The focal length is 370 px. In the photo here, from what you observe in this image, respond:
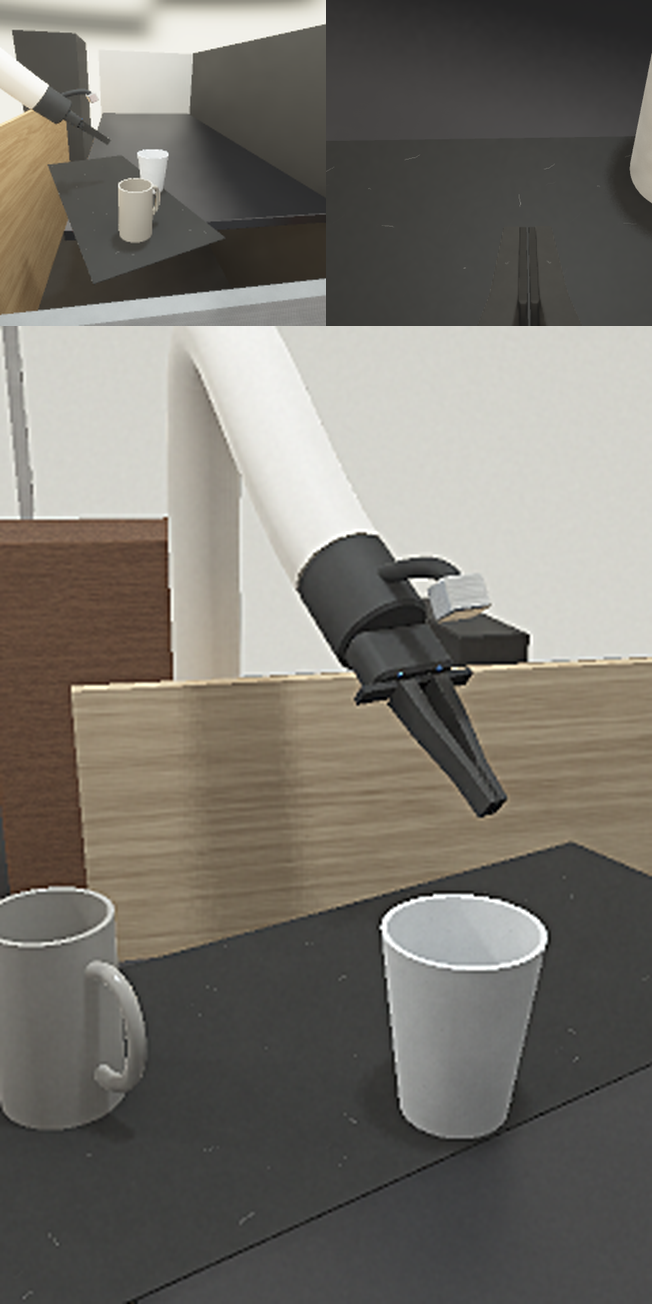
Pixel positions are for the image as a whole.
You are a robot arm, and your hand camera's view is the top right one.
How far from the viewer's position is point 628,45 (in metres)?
0.33

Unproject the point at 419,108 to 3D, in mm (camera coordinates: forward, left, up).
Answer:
(322, 58, 45)

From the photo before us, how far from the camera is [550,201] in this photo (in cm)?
26.4

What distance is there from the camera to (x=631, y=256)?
238mm

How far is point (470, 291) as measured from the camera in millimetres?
240

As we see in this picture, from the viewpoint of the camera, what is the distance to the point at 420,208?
0.897ft

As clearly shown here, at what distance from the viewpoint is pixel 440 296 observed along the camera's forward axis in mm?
241

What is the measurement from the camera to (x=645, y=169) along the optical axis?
0.23 metres

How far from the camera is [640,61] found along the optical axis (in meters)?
0.32

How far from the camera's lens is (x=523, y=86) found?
12.67 inches
